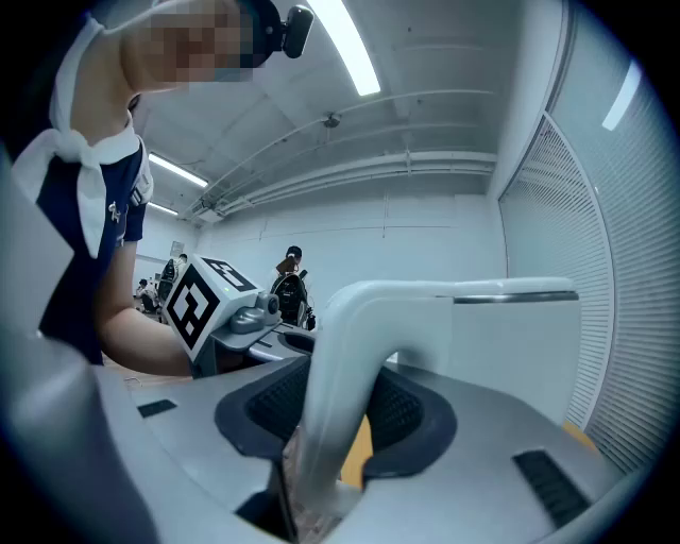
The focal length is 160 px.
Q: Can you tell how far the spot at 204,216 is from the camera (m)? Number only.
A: 3.003
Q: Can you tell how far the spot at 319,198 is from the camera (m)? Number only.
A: 2.361
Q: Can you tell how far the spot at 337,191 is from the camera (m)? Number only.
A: 2.252
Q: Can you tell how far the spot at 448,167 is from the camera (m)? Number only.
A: 1.324
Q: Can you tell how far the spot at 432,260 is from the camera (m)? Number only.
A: 1.597
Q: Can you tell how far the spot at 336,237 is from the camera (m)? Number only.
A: 2.125
